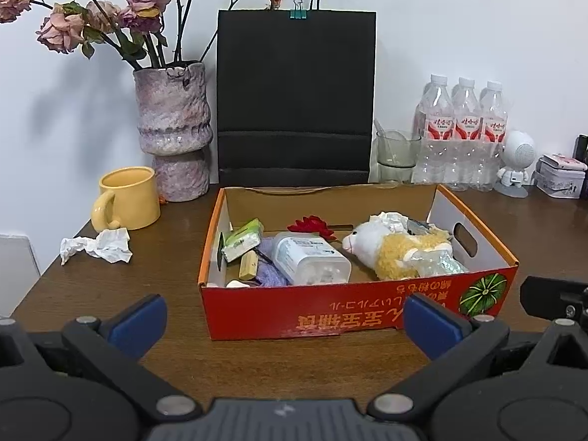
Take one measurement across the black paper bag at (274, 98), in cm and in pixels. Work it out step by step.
Physical size ≈ 25.0 cm
Opposite edges: (217, 98), (372, 98)
Size in the image = 372 − 217 = 155 px
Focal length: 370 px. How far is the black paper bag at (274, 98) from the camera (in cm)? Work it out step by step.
Distance from the camera = focal length × physical size ÷ size in the image = 370 × 25.0 ÷ 155 = 59.7 cm
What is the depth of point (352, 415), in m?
0.06
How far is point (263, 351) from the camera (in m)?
0.34
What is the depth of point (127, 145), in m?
0.73
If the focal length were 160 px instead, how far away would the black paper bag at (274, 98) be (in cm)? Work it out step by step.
Distance from the camera = focal length × physical size ÷ size in the image = 160 × 25.0 ÷ 155 = 25.8 cm
